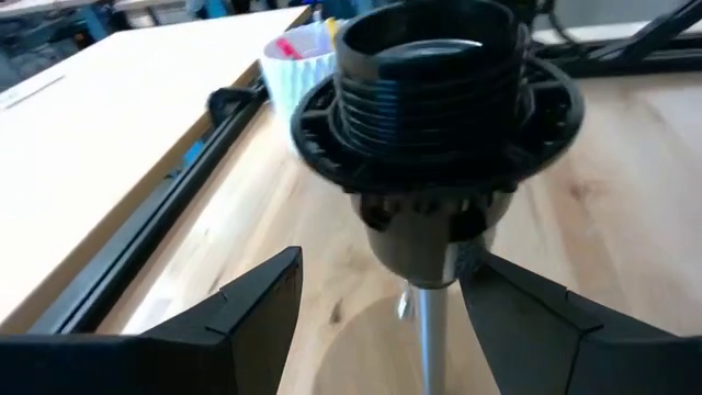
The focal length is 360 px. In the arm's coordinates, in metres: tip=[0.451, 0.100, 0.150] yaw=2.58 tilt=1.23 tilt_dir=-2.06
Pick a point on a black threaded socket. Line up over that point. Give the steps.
Black threaded socket: at (440, 89)
Where the gripper would land: (386, 261)
Gap right in the image ≈ 0.018 m
Gap up in the image ≈ -0.008 m (as if seen from straight overhead; perspective puts the point's pixel above the landing spot)
Image right, in the arm's axes = (cos(yaw), sin(yaw)) = (cos(2.58), sin(2.58)) = (-0.846, 0.533)
Image up, in the arm's axes = (-sin(yaw), cos(yaw)) = (-0.533, -0.846)
Move = gap right × image right + gap up × image up = 0.018 × (-0.846, 0.533) + (-0.008) × (-0.533, -0.846) = (-0.011, 0.016) m
Goal = tip + move = (0.451, 0.100) + (-0.011, 0.016) = (0.440, 0.116) m
Distance to move = √((-0.011)² + 0.016²) = 0.019 m
Lined up before the move (within 0.02 m)? 0.019 < 0.02, so yes
